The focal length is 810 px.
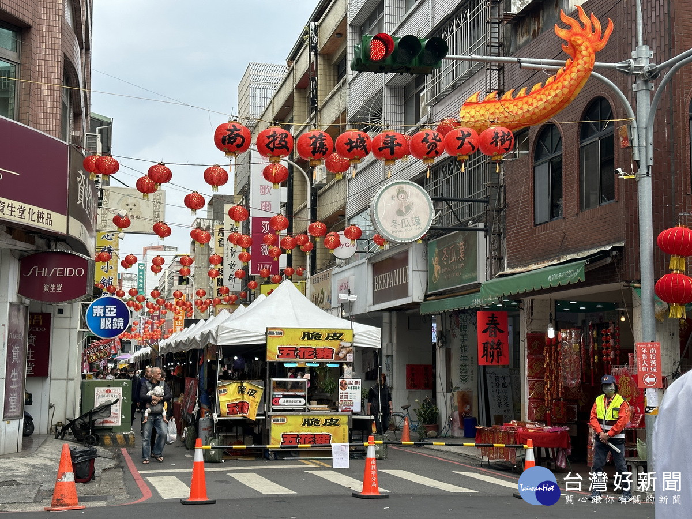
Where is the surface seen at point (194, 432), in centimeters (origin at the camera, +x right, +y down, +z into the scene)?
(-357, 407, 1919)

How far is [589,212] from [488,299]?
2935 millimetres

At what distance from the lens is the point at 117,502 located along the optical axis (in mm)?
11172

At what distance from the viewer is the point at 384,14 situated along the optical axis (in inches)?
1164

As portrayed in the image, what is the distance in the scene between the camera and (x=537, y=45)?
18.8 m

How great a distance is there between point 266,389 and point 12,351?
201 inches

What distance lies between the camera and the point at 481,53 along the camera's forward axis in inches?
843

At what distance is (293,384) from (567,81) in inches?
349

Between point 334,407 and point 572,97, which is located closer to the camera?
point 572,97

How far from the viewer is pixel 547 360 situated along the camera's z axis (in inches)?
703

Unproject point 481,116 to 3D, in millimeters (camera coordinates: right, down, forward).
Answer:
(2470, -2596, 14812)

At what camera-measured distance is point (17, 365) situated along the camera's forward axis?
1614cm

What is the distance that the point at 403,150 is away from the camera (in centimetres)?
1460

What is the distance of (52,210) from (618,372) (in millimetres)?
11068

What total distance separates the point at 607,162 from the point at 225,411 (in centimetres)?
913

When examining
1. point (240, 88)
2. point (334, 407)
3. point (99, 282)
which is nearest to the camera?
point (334, 407)

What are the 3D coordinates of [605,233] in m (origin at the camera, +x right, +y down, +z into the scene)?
(4.96, -0.50, 15.58)

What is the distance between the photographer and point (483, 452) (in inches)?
648

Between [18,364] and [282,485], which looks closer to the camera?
[282,485]

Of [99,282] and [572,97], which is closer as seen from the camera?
[572,97]

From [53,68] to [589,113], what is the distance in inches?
436

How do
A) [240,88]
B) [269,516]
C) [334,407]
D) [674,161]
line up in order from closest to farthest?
1. [269,516]
2. [674,161]
3. [334,407]
4. [240,88]

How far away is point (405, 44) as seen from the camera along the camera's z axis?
9398 millimetres
